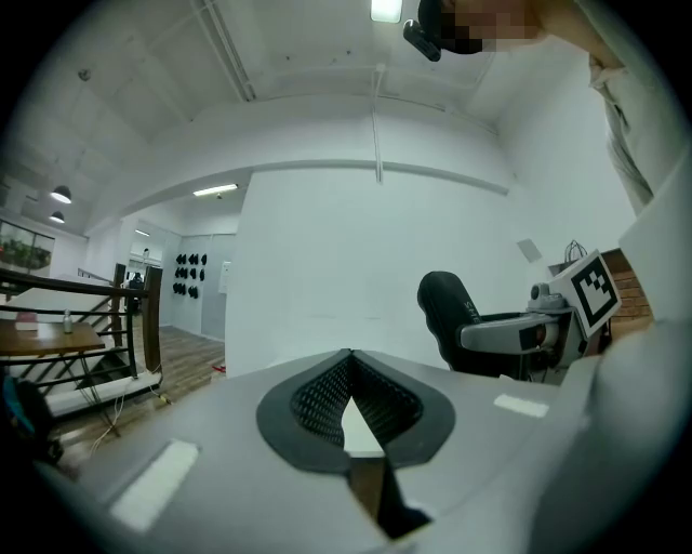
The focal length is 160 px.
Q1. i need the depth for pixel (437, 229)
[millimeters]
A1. 1004 millimeters

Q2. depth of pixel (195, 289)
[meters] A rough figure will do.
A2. 2.86 meters

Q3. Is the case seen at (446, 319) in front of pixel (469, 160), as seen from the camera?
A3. yes

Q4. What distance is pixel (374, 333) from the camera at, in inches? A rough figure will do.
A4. 36 inches

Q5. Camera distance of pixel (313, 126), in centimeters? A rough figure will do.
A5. 110 centimeters

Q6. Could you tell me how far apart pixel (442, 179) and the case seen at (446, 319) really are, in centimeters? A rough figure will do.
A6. 137 centimeters

